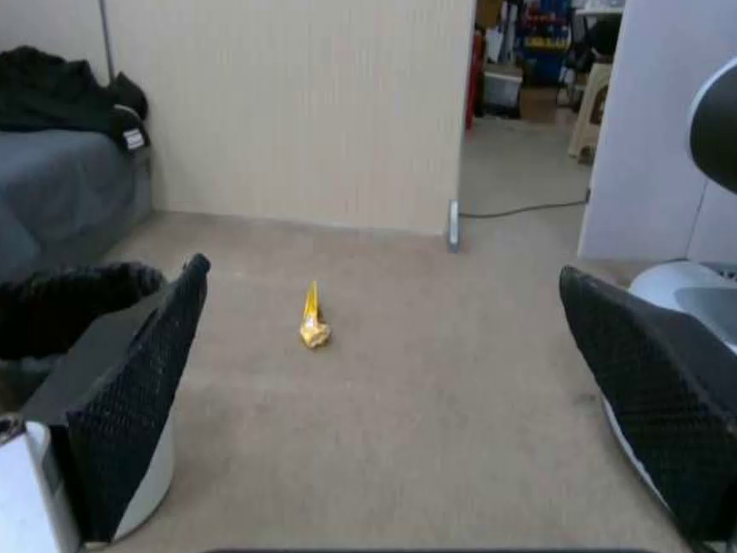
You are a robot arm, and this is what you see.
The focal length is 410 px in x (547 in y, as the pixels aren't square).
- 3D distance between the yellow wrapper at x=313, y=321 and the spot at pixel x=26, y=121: 104.3 centimetres
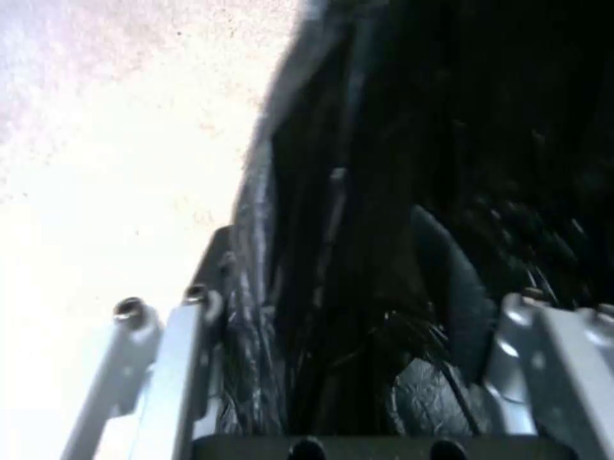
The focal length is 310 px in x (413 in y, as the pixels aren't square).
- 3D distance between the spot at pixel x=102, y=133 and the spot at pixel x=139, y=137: 4.6 centimetres
